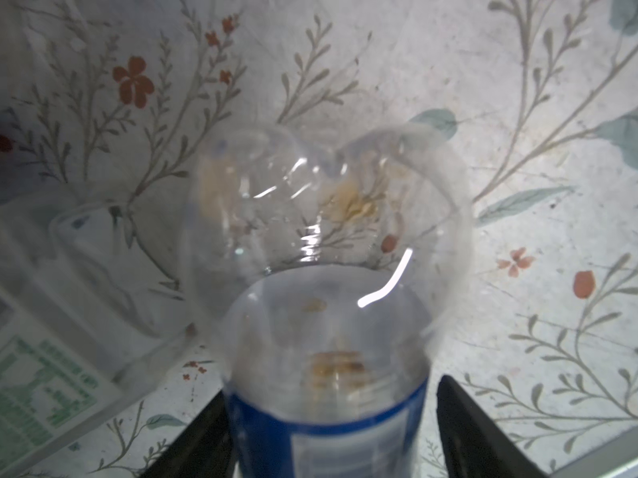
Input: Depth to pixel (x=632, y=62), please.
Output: 0.069 m
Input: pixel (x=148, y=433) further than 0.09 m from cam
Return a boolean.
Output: true
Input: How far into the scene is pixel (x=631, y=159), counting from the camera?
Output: 0.076 m
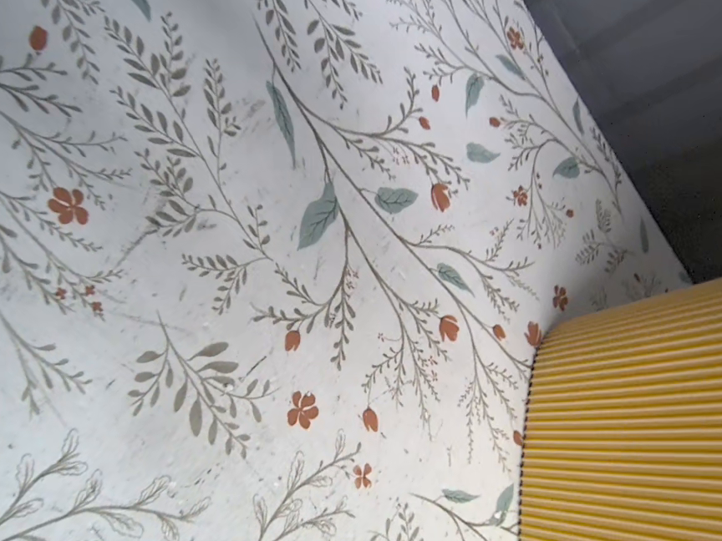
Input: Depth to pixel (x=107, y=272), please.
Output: 0.226 m
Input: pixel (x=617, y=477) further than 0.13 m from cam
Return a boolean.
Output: true
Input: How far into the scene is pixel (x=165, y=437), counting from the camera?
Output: 0.225 m
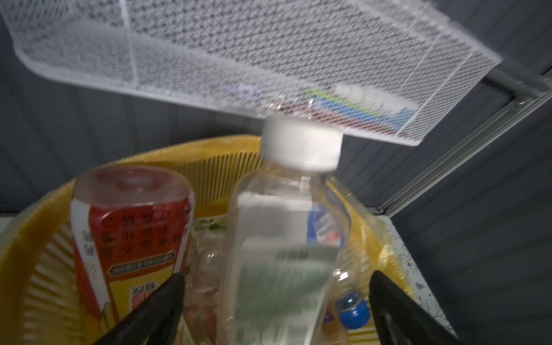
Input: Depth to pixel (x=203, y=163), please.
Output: 0.212 m
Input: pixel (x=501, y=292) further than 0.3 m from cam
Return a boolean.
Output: true
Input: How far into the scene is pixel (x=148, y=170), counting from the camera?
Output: 0.152 m
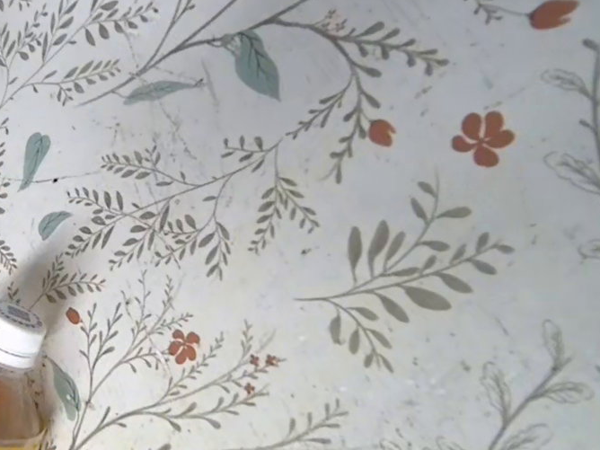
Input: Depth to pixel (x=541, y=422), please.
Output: 0.204 m
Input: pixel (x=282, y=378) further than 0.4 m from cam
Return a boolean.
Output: false
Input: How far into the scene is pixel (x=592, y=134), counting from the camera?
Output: 0.214 m
